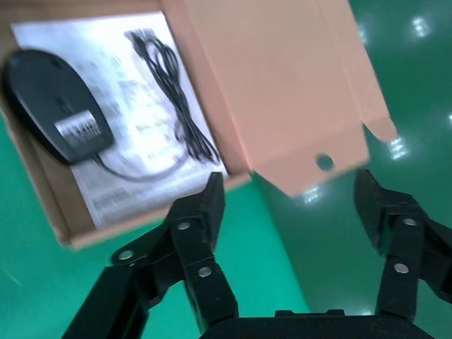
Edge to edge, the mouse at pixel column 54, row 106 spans 0.061 m.
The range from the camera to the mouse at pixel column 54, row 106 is 0.263 m.
